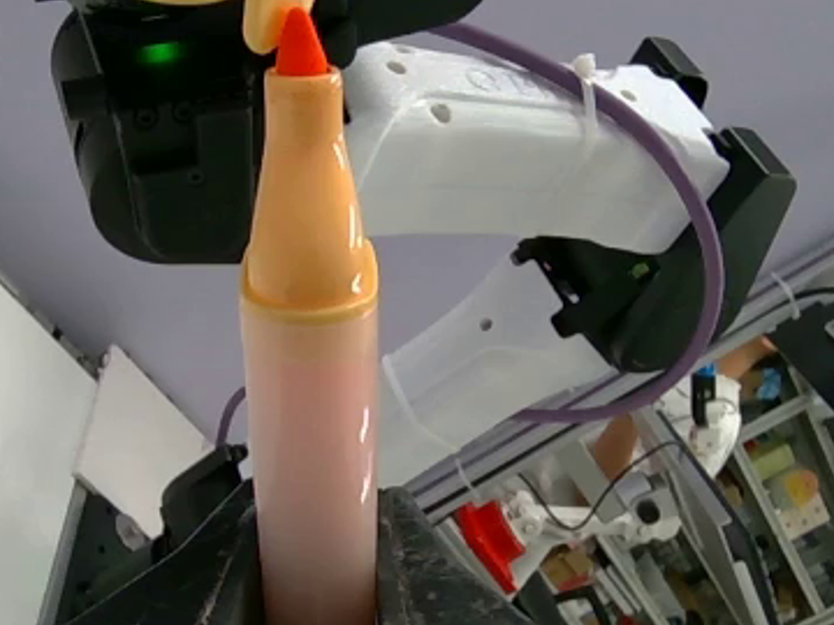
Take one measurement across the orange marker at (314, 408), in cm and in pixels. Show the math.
True size ≈ 1.4 cm
Opposite edges: (249, 408), (374, 408)
Size in the image = 374 - 249 = 125 px
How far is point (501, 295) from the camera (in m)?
0.436
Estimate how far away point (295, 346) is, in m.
0.093
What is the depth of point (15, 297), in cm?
73.6
